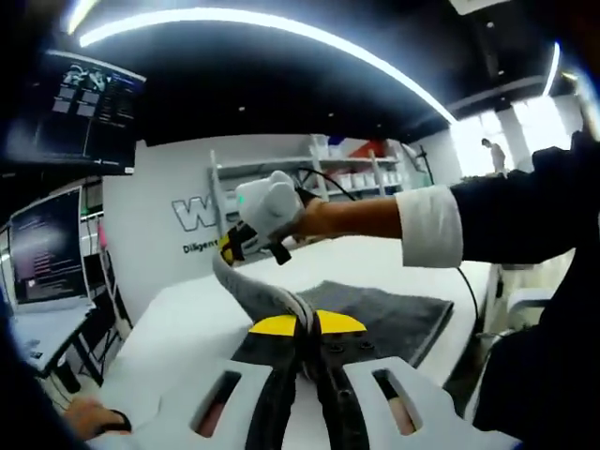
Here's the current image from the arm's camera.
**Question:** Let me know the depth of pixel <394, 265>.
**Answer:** 53.6 cm

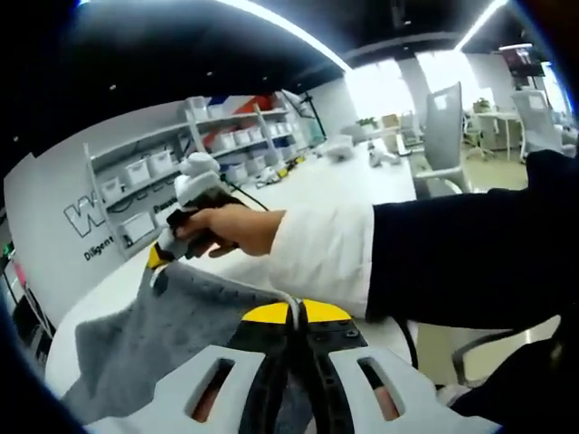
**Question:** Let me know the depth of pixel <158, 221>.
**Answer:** 205.5 cm

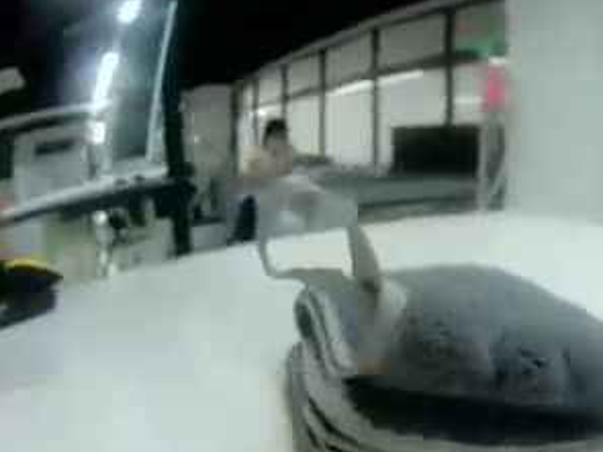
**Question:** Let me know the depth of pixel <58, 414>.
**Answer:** 21.8 cm

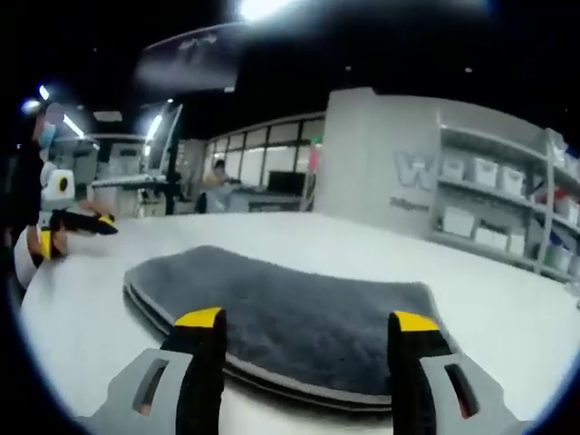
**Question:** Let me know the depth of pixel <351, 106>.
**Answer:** 247.5 cm

